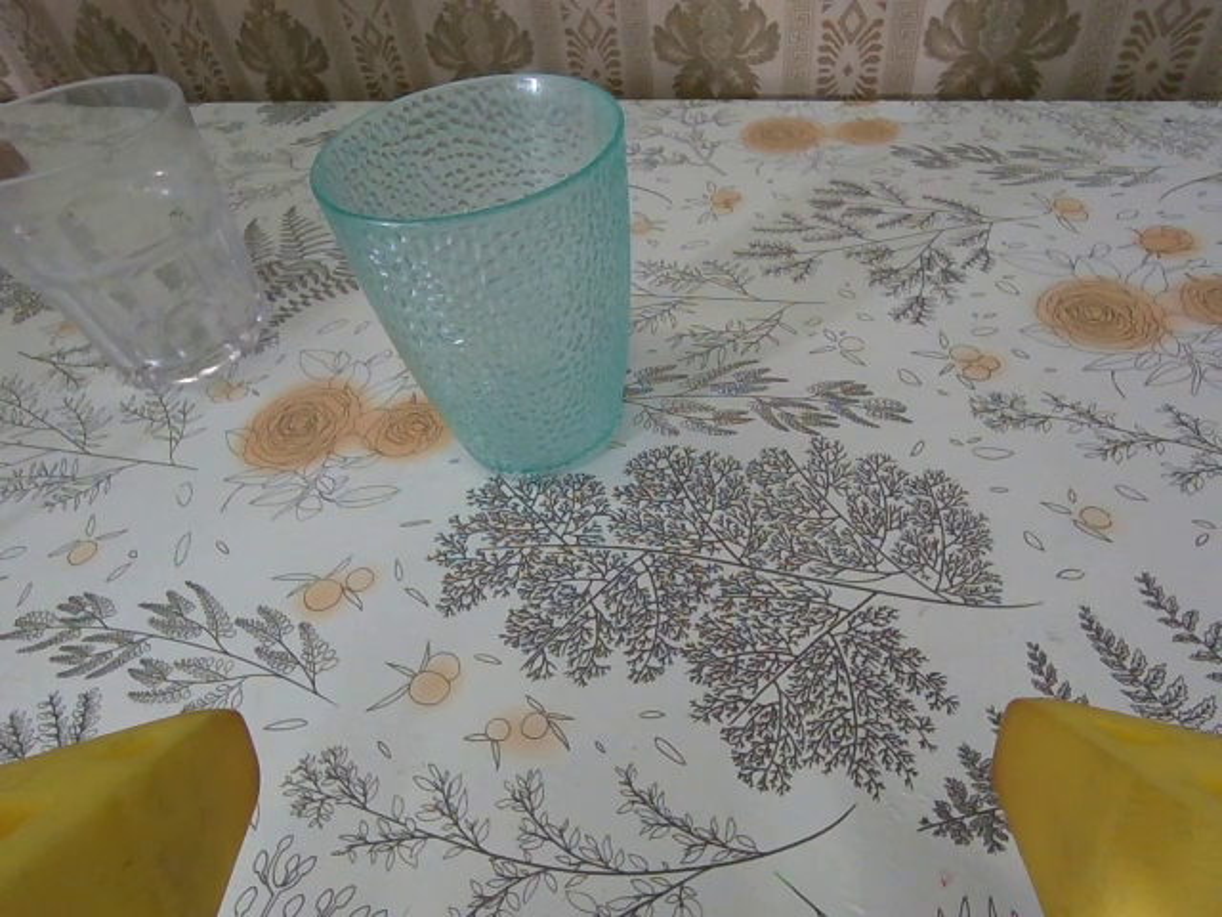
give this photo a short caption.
two cups on a floral tablecloth
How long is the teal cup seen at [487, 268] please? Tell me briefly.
I'd guess 11.1 cm.
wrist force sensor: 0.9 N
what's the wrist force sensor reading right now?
the wrist force sensor reads 0.9 N.
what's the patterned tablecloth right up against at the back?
it's next to a wall covered in ornate patterned wallpaper.
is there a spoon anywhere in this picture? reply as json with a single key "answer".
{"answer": "no"}
